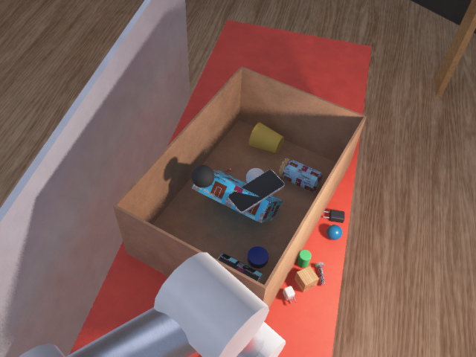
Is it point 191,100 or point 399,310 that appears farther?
point 399,310

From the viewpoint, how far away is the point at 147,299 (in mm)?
1193

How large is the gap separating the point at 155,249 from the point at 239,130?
22.38 inches

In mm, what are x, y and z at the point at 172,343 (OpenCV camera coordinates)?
(-85, 213, 612)

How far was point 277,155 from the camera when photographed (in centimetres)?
150.2

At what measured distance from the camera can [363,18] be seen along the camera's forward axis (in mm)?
3160

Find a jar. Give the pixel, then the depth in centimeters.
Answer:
(300, 175), 138.4 centimeters

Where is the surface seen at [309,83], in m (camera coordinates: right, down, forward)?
(0.261, -0.345, 1.728)

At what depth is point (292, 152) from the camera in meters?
1.514

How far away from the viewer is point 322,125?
1.416m

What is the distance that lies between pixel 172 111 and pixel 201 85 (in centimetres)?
45.8

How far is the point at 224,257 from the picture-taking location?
3.932ft

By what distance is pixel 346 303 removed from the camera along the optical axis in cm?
191.1

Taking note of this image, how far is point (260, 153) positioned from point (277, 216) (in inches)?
9.53

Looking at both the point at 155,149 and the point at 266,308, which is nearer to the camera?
the point at 266,308

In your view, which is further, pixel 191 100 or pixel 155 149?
pixel 155 149

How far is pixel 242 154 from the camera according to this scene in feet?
4.922

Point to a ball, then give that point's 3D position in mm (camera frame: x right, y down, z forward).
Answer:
(202, 176), at (-89, -5, 1195)

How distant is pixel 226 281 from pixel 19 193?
0.675m
